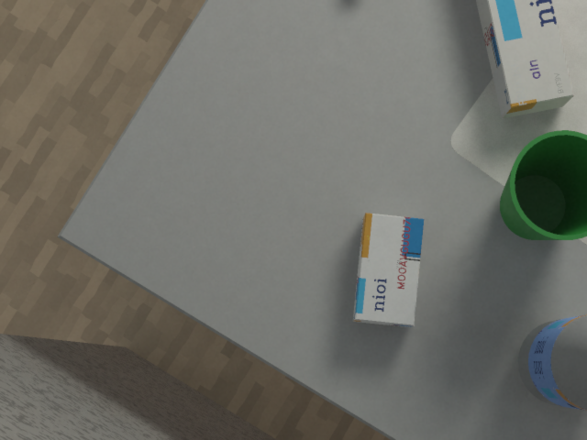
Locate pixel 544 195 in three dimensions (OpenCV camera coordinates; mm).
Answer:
(178, -17, 897)

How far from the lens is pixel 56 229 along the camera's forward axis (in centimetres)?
166.9

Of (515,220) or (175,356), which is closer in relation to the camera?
(515,220)

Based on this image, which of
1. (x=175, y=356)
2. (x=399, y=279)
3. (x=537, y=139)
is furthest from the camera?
(x=175, y=356)

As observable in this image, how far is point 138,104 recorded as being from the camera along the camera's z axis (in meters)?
1.69

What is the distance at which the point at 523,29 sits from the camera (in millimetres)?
875

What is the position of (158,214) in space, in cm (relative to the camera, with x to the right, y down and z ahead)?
(-9.6, -0.4, 90.0)

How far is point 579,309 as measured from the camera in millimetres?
892

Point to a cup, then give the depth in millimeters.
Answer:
(548, 189), 898 millimeters

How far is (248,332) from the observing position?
0.89 meters

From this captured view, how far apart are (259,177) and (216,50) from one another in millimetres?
98

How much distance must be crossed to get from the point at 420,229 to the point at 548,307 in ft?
0.36

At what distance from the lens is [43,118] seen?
168.6 centimetres

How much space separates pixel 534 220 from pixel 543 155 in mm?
66

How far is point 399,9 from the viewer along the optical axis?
3.010 feet

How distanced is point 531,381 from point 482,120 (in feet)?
0.62

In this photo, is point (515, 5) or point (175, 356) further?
point (175, 356)

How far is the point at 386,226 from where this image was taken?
2.845 ft
